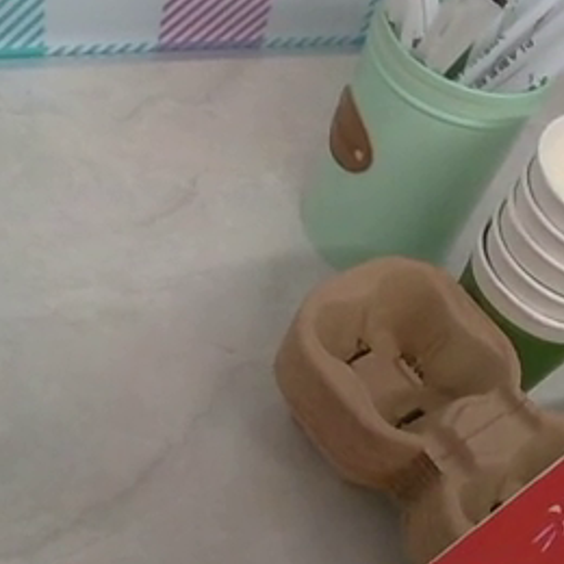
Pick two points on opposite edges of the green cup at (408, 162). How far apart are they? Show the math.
Real size ≈ 9.6 cm
Opposite edges: (333, 128), (481, 196)
Apparent size = √((481 - 333)² + (196 - 128)²) = 163 px
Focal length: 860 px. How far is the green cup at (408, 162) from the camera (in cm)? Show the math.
Depth = focal length · real size / apparent size = 860 · 9.6 / 163 = 50.7 cm
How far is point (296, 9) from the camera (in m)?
0.669
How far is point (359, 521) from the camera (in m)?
0.468
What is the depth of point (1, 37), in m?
0.604
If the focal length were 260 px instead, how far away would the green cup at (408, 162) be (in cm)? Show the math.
Depth = focal length · real size / apparent size = 260 · 9.6 / 163 = 15.3 cm
